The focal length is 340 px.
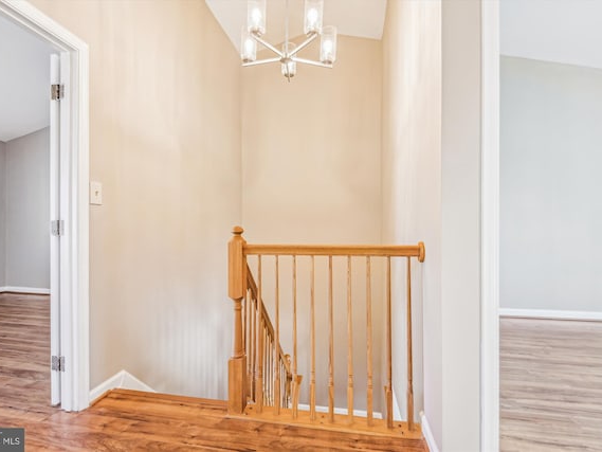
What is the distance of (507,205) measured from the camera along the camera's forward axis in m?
4.24

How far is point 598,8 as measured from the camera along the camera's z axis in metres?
3.25

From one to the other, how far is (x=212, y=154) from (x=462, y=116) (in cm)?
278

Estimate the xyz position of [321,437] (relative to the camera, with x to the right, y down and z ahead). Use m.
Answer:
(0.10, 1.03, 1.66)

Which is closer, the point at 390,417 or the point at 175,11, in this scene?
the point at 390,417

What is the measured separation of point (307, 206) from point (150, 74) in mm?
2676

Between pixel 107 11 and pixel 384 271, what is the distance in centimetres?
373

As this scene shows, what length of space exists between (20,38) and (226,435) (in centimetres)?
380

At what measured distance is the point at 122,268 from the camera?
7.09ft

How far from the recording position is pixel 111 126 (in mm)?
2056

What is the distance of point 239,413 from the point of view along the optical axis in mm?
1843

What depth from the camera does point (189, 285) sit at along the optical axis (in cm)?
313

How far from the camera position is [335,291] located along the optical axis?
473 cm

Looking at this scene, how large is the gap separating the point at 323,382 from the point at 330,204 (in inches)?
100

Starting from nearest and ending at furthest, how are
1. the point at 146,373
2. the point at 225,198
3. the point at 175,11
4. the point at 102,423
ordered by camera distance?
the point at 102,423, the point at 146,373, the point at 175,11, the point at 225,198

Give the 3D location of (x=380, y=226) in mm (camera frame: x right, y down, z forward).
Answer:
(1037, 0, 4522)

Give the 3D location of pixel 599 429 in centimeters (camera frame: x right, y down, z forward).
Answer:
(153, 104, 181)

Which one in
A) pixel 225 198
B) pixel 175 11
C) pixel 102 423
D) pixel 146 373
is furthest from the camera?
pixel 225 198

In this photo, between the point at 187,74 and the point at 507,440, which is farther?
the point at 187,74

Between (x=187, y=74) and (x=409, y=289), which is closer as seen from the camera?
(x=409, y=289)

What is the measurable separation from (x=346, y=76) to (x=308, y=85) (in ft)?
1.71

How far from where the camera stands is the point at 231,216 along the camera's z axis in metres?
4.37

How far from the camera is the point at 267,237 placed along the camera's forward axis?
4.77 m
